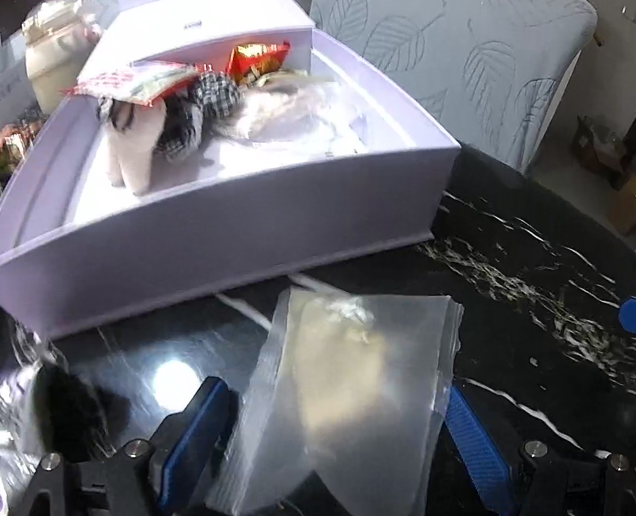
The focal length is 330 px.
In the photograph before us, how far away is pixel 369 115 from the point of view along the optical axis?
0.19 metres

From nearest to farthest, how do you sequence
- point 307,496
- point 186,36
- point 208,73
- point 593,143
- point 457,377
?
point 307,496
point 457,377
point 208,73
point 186,36
point 593,143

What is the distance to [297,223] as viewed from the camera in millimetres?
130

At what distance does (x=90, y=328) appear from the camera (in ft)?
0.43

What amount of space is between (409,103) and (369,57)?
14.58 inches

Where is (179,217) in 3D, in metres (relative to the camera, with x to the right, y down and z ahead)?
(-0.048, -0.015, 0.107)

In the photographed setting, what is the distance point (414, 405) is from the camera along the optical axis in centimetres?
11.0

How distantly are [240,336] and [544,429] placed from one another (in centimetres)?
14.3

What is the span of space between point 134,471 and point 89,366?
0.09 metres

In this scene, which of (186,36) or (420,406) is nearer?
(420,406)

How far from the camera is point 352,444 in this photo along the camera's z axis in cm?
10.3

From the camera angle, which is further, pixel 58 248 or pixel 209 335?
pixel 209 335

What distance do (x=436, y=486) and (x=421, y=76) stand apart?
490 mm

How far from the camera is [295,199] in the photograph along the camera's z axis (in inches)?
4.74

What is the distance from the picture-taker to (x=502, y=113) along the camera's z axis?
379mm

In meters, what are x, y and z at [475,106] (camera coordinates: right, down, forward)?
(0.220, -0.225, 0.393)

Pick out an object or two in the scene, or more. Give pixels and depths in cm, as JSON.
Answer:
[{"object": "checked cloth", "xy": [212, 99], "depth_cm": 19.3}, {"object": "open lilac box", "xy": [228, 232], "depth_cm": 12.1}, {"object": "plush toy", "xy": [138, 147], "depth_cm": 16.1}]

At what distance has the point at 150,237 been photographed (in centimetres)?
10.9
